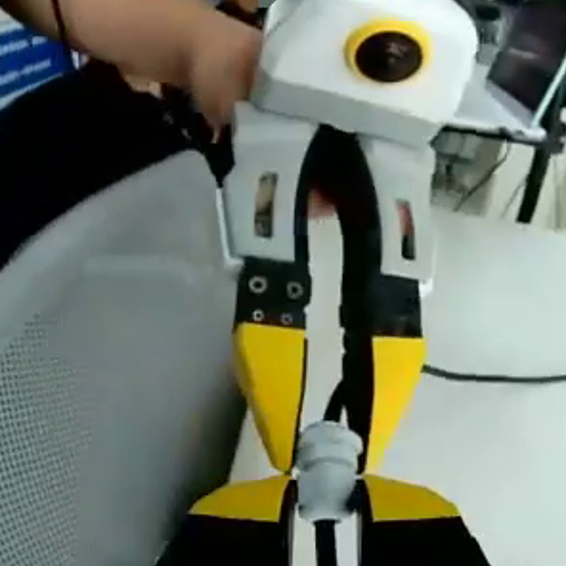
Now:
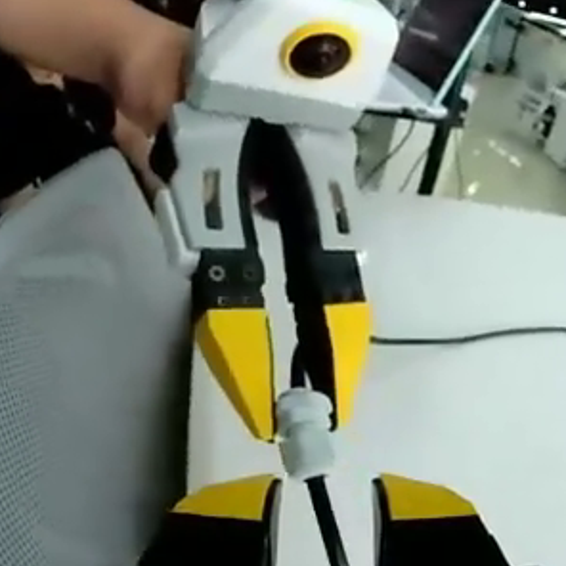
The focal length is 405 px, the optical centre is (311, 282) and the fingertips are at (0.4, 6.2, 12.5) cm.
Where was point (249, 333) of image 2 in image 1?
[283, 354]
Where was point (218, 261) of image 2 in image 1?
[262, 271]
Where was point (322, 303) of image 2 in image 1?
[371, 332]
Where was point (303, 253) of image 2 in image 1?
[363, 275]
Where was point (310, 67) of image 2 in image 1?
[378, 70]
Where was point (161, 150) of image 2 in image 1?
[221, 150]
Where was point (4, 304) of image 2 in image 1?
[54, 301]
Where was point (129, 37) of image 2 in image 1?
[202, 38]
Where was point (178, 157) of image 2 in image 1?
[235, 159]
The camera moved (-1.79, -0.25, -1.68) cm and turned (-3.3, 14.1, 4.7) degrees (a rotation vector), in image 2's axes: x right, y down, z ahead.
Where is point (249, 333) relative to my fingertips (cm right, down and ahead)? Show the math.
In image 1: (283, 354)
Lens distortion: small
Corrected for the turn = (283, 354) rotated by (3.3, -14.1, -4.7) degrees = (185, 339)
Parallax in x = 185 − 249 = -64 px
Pixels from centre = 185 − 311 = -126 px
Depth = (focal length × move right − pixels from centre × move ahead) / parallax = (405 × (-1.79) − (-126) × (-1.68)) / (-64) = (-724.95 − 211.68) / (-64) = -936.63 / (-64) = 14.6 cm
Right of the camera = (x − centre x) × depth / focal length = (249 − 311) × 14.6 / 405 = -2.2 cm
Down from the camera = (y − centre y) × depth / focal length = (333 − 282) × 14.6 / 405 = 1.8 cm
Offset = (right, down, depth) − fingertips = (-2.2, 1.8, 14.6) − (0.4, 6.2, 12.5) = (-2.6, -4.4, 2.1) cm
Is that point where the fingertips would close? no
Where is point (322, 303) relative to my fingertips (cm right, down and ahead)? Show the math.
In image 1: (371, 332)
Lens distortion: small
Corrected for the turn = (371, 332) rotated by (3.3, -14.1, -4.7) degrees = (274, 307)
Parallax in x = 274 − 322 = -48 px
Pixels from centre = 274 − 311 = -37 px
Depth = (focal length × move right − pixels from centre × move ahead) / parallax = (405 × (-1.79) − (-37) × (-1.68)) / (-48) = (-724.95 − 62.16) / (-48) = -787.11 / (-48) = 16.4 cm
Right of the camera = (x − centre x) × depth / focal length = (322 − 311) × 16.4 / 405 = 0.4 cm
Down from the camera = (y − centre y) × depth / focal length = (303 − 282) × 16.4 / 405 = 0.9 cm
Offset = (right, down, depth) − fingertips = (0.4, 0.9, 16.4) − (0.4, 6.2, 12.5) = (0.0, -5.3, 3.9) cm
Is that point where the fingertips would close? no
